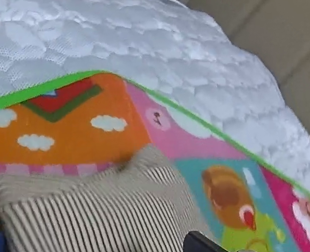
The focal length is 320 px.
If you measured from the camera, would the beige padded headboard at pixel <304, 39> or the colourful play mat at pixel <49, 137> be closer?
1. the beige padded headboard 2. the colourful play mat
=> 2.
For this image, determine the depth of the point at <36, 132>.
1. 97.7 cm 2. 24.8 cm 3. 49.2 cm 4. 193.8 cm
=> 2.
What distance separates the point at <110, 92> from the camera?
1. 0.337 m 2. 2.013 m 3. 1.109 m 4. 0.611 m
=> 1.
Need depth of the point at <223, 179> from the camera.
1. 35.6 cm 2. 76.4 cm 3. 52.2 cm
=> 1.
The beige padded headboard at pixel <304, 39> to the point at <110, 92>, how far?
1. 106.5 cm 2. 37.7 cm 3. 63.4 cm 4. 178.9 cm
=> 3.
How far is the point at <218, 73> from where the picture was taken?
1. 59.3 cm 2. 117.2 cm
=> 1.
